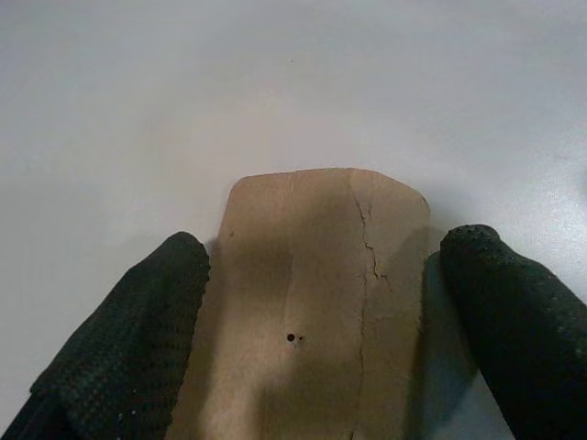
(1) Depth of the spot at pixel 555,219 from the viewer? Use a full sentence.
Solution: Looking through the camera, the spot at pixel 555,219 is about 11 cm away.
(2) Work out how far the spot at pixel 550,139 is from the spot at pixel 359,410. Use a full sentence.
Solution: Taking depth into account, the spot at pixel 550,139 and the spot at pixel 359,410 are 10 cm apart.
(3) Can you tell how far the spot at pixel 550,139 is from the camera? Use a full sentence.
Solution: The range from the camera to the spot at pixel 550,139 is 11 cm.
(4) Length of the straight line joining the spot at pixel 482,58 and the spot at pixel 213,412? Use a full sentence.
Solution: The distance from the spot at pixel 482,58 to the spot at pixel 213,412 is 14 cm.
